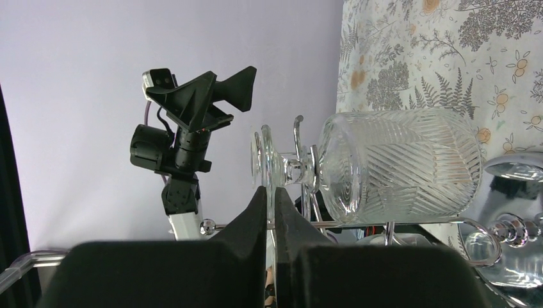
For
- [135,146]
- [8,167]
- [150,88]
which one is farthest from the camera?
[8,167]

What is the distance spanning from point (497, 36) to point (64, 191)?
1.045 m

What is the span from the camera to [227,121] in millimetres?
457

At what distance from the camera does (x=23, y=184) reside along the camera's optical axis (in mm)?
805

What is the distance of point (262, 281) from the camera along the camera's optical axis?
5.6 cm

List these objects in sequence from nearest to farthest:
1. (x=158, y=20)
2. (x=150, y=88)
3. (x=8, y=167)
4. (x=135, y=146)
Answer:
(x=150, y=88) < (x=135, y=146) < (x=158, y=20) < (x=8, y=167)

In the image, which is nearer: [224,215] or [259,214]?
[259,214]

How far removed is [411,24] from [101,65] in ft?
2.499

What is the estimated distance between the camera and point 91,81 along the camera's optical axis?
759mm

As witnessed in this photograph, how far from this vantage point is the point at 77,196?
2.726 feet

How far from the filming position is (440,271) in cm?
3.2

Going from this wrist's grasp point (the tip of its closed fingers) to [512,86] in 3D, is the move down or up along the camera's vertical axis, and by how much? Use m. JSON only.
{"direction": "up", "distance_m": 0.091}

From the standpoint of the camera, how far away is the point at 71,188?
0.823 meters

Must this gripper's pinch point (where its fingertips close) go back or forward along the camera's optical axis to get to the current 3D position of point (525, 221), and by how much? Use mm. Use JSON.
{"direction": "forward", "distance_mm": 121}

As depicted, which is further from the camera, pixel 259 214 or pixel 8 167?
pixel 8 167

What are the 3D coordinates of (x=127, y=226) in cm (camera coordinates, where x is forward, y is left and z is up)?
(86.9, 46.3, -21.8)

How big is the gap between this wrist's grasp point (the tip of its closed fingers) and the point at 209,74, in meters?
0.258

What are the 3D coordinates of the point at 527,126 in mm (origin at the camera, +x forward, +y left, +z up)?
(268, -248, 30)

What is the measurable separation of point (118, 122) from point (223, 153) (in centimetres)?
31.2

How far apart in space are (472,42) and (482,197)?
0.607ft

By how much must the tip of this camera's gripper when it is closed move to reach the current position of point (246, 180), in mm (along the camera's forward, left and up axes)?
(715, 86, -54)

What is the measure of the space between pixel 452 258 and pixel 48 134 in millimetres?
1003

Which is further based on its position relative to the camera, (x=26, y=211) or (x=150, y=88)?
(x=26, y=211)

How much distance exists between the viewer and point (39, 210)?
827mm

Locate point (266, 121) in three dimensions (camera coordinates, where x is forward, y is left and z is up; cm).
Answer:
(83.3, 2.4, 10.7)

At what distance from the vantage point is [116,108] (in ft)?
2.571

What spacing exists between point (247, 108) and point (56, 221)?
2.555 feet
